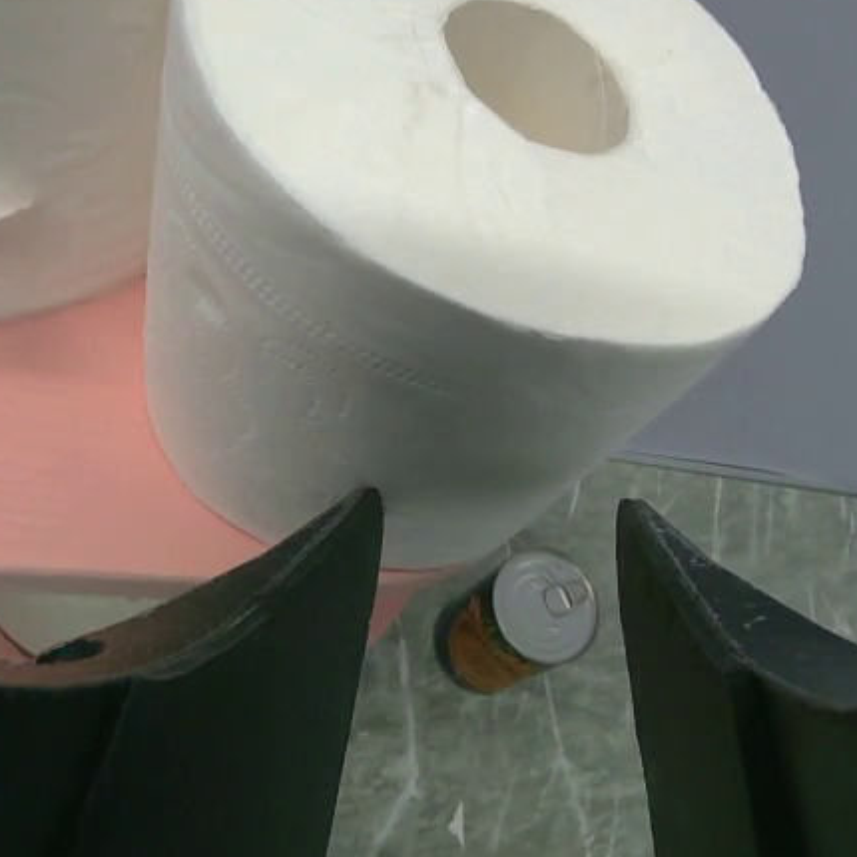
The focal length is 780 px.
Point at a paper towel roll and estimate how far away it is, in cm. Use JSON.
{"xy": [471, 238], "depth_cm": 10.5}
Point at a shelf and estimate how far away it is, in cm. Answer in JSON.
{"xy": [12, 437], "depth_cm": 16.0}
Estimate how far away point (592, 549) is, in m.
0.651
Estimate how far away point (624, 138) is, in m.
0.127
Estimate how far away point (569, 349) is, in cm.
10.6
